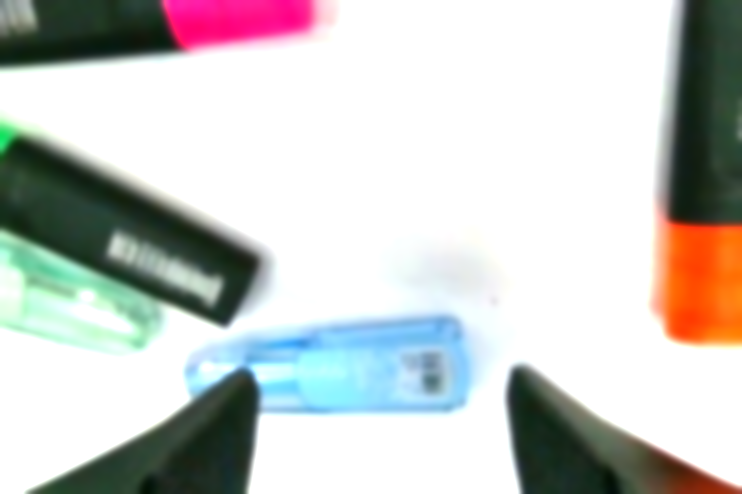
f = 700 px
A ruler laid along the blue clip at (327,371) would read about 3.3 in.
